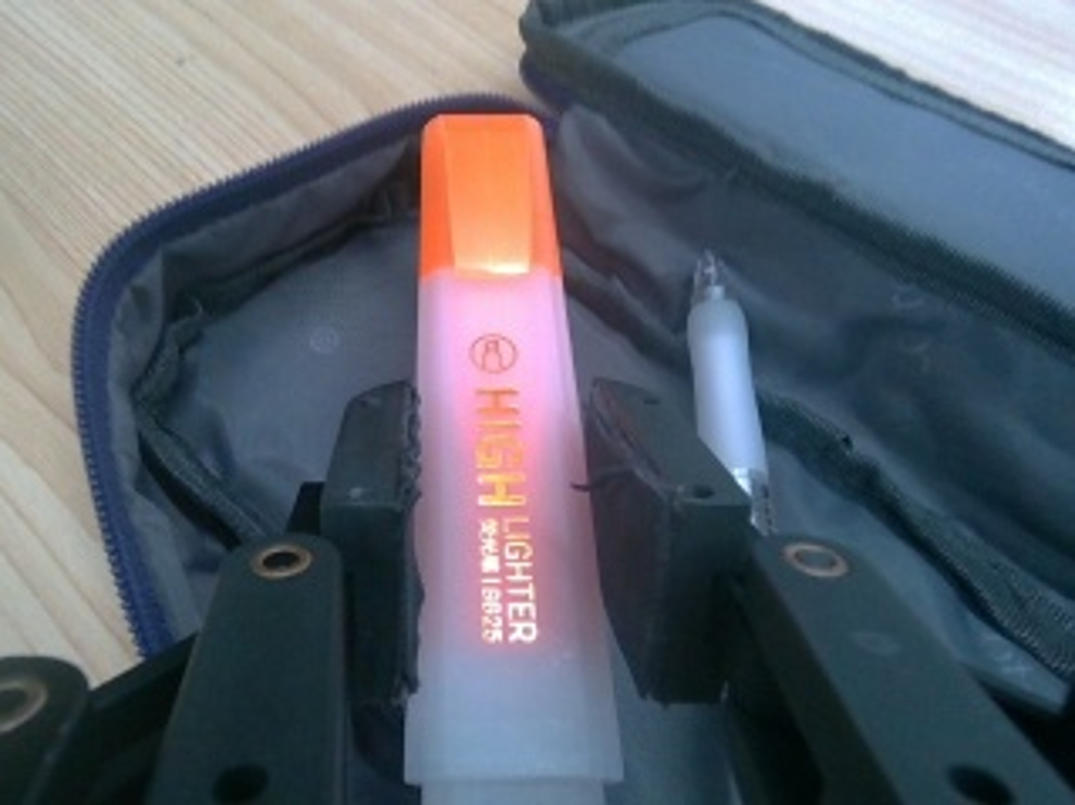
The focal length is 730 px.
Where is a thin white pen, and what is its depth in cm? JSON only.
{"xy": [726, 392], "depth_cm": 14.3}
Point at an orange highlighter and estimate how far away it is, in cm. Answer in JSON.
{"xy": [500, 436], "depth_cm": 9.5}
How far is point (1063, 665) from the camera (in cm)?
12.8
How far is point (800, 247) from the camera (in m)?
0.151
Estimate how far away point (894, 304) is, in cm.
14.3
